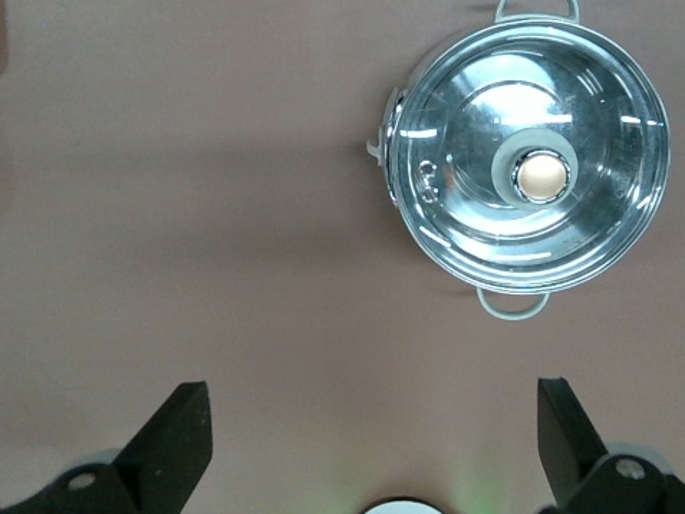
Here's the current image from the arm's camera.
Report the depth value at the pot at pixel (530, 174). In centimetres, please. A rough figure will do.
Its depth is about 43 cm.
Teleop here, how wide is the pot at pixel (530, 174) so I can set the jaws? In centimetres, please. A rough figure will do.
It measures about 24 cm.
